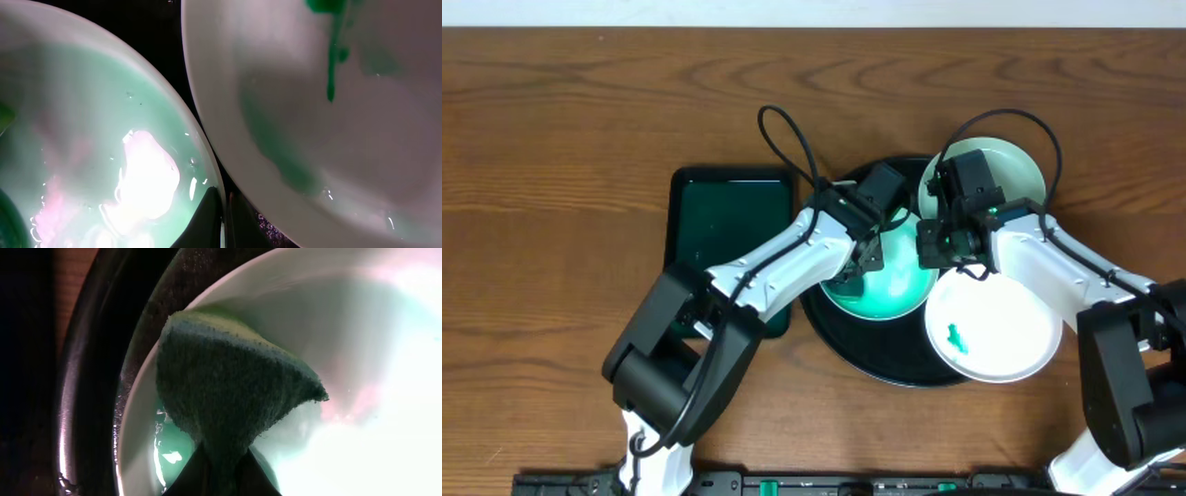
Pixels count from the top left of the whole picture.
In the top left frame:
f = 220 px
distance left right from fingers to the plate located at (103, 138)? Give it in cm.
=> left 5.5 centimeters
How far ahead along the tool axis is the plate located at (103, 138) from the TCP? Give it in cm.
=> around 2.1 centimeters
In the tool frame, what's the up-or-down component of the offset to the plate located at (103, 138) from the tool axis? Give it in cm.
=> up 2.1 centimeters
